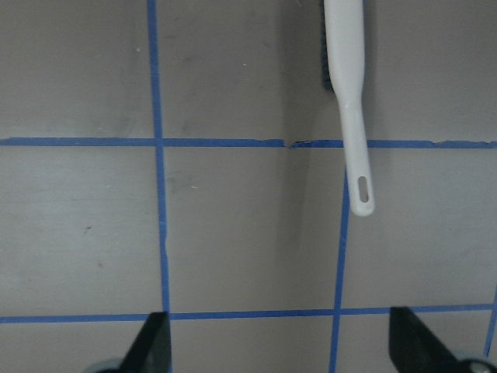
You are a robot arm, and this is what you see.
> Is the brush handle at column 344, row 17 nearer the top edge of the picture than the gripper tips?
Yes.
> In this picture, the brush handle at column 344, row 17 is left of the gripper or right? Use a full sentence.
Relative to the end effector, the brush handle at column 344, row 17 falls on the right.
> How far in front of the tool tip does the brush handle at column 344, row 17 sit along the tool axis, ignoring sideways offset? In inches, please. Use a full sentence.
The gripper's remaining advance to be level with the brush handle at column 344, row 17 is 9.1 inches.
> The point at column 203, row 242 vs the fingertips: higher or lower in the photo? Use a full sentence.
In the photo, the point at column 203, row 242 appears higher than the fingertips.
